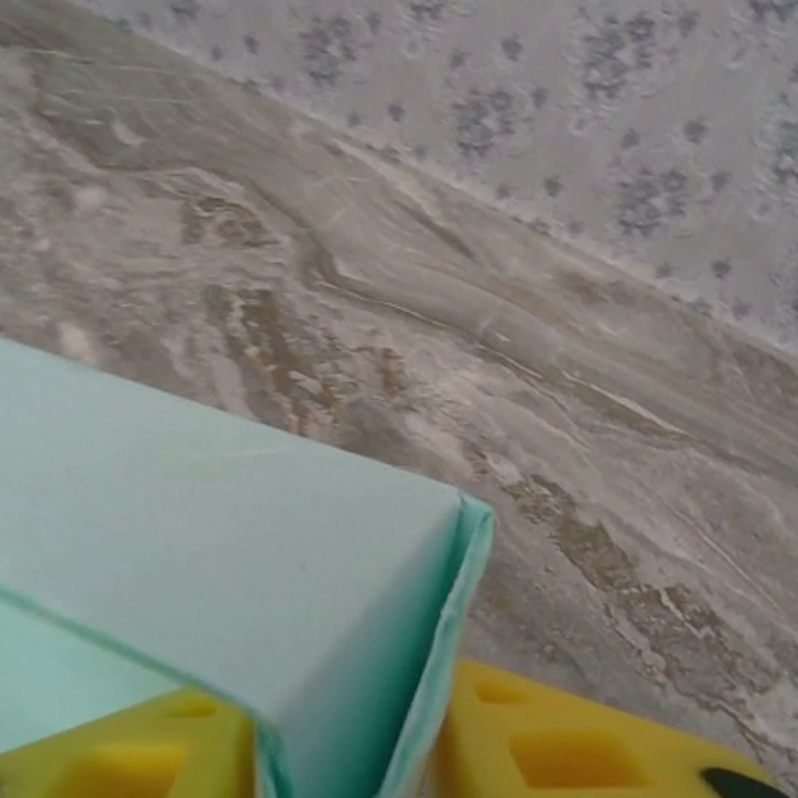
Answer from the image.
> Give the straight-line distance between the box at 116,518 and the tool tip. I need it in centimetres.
My estimate: 3.8 centimetres.
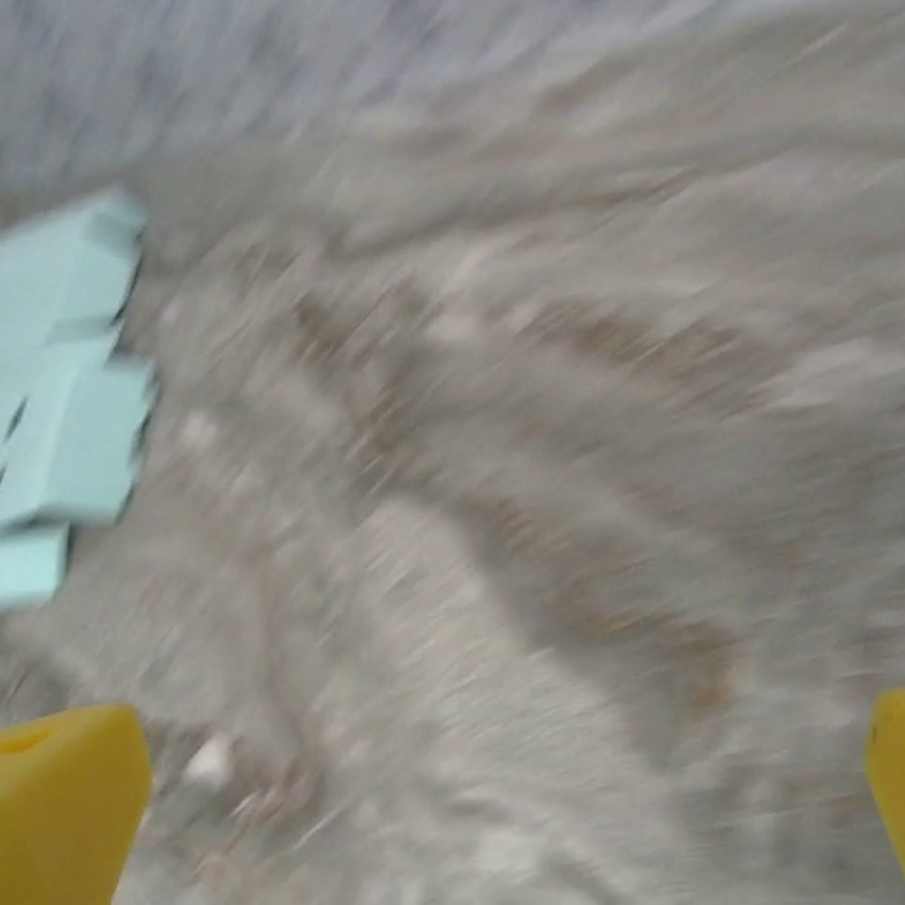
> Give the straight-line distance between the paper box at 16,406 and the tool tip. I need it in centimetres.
My estimate: 44.7 centimetres.
